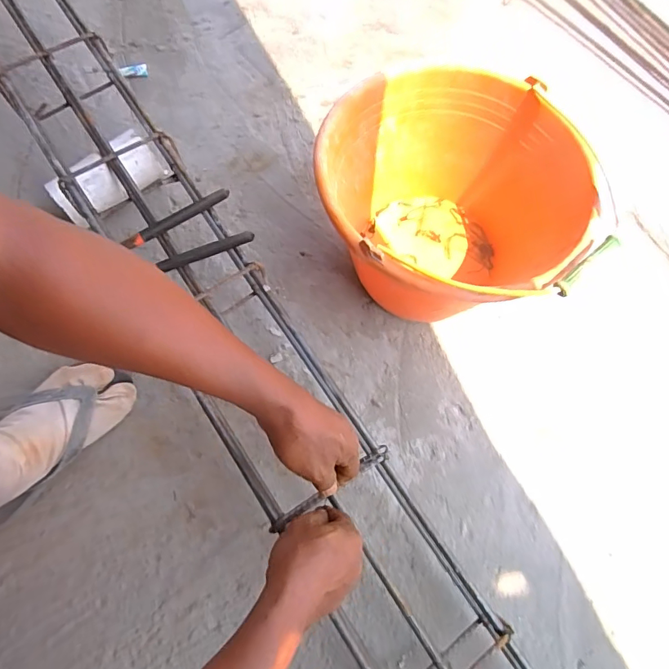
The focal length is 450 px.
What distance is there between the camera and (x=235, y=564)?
55.2 cm

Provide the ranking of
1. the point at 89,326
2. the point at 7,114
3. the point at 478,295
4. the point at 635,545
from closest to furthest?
1. the point at 89,326
2. the point at 478,295
3. the point at 635,545
4. the point at 7,114

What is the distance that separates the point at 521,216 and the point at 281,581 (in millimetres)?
530

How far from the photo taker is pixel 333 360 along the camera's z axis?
2.061ft

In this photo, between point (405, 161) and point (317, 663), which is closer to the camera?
point (317, 663)

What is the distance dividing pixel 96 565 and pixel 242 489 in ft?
0.649

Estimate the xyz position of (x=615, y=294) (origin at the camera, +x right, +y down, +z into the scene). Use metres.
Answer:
(0.418, -0.060, 0.667)

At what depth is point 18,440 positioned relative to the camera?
0.513m

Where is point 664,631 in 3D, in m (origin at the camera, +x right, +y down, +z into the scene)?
(0.401, 0.361, 0.544)

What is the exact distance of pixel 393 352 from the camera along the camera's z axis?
63.3 cm

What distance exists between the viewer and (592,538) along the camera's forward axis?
0.595m

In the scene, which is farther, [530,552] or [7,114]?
[7,114]

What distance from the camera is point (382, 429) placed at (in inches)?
23.75

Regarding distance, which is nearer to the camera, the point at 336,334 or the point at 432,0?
the point at 336,334

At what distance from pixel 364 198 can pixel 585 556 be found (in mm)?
564

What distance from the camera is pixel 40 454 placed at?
20.64 inches

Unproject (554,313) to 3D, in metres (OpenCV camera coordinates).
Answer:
(0.331, -0.032, 0.674)

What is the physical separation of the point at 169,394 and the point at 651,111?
889mm

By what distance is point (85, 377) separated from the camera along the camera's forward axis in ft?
1.926

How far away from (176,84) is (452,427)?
2.431ft

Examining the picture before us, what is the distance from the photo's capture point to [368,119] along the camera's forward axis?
0.542 m

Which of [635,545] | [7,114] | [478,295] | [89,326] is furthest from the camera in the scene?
[7,114]

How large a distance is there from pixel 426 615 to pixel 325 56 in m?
0.902
